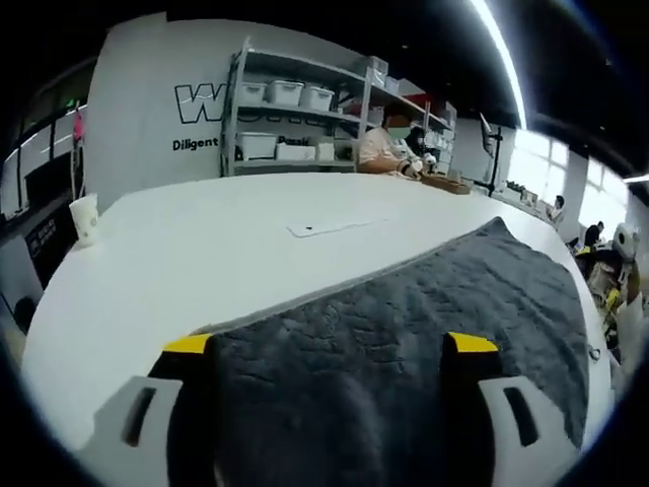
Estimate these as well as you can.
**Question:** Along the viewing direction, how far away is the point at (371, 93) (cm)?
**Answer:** approximately 246.9 cm

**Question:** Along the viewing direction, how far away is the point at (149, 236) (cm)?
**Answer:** approximately 27.3 cm

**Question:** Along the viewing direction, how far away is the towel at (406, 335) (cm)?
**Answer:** approximately 15.6 cm

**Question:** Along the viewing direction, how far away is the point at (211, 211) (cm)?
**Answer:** approximately 39.7 cm

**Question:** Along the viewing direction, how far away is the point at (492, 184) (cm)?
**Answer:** approximately 160.0 cm

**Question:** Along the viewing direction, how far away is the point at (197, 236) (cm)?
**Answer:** approximately 29.1 cm

